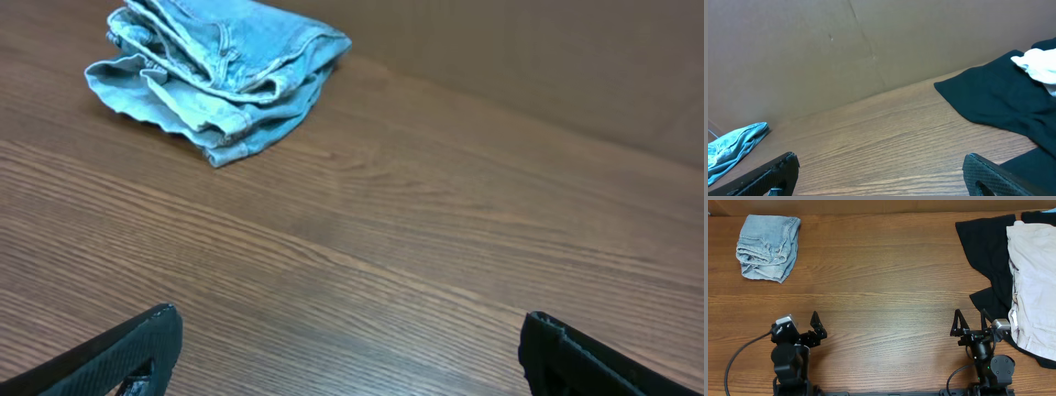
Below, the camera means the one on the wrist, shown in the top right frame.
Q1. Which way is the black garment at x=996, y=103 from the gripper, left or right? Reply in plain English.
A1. Relative to the gripper, the black garment at x=996, y=103 is on the right.

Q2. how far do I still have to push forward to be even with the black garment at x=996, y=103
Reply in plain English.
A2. Moving straight along its axis, the tool tip reaches the level of the black garment at x=996, y=103 after 26.0 cm.

